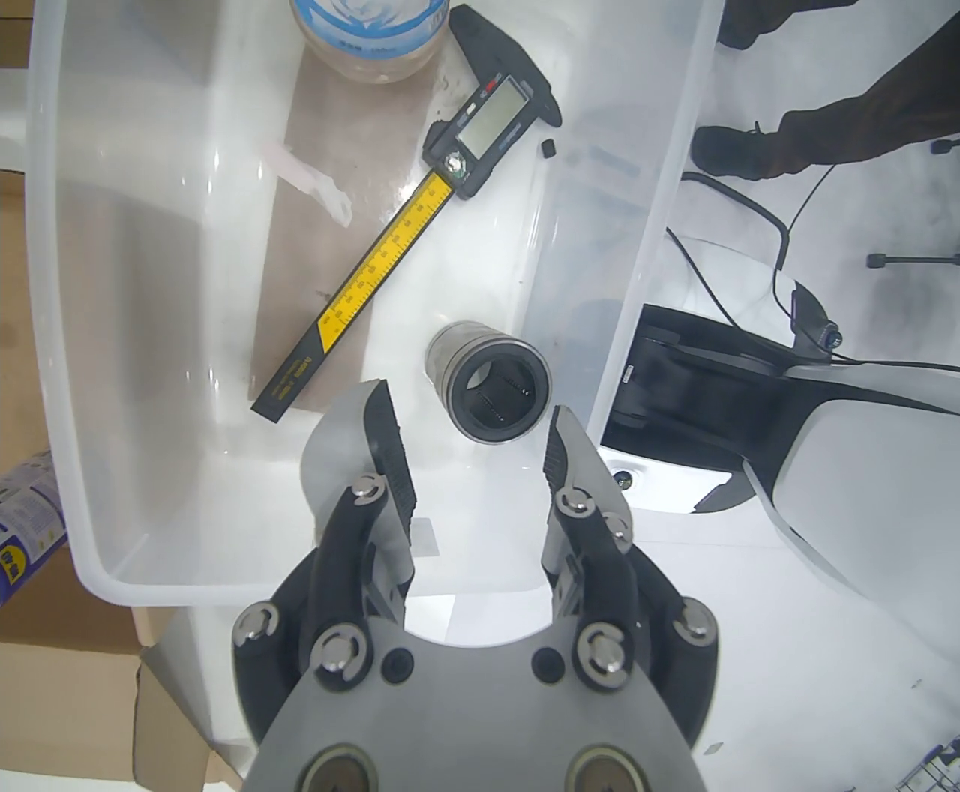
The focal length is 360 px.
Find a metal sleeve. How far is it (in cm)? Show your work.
Location: (488, 383)
Edge pixels: (442, 404), (536, 351)
Apparent span = √((536 − 442)² + (404 − 351)²) = 108 px
Physical span ≈ 4.8 cm
Distance = focal length × physical span / apparent span = 360 × 4.8 / 108 = 16.0 cm
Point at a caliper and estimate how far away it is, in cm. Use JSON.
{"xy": [390, 247], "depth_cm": 18.7}
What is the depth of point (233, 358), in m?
0.19
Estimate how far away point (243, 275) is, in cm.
18.1
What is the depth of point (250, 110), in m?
0.16
